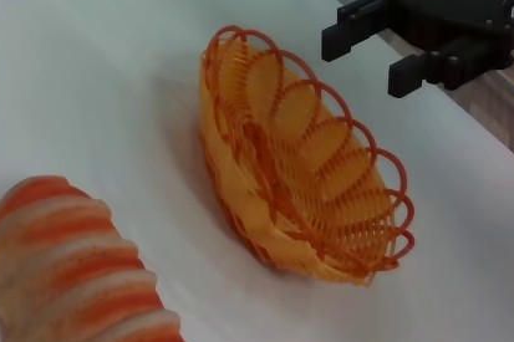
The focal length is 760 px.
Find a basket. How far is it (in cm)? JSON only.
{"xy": [303, 192], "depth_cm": 45.1}
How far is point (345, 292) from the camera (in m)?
0.427
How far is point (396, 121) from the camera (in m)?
0.649
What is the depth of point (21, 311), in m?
0.271
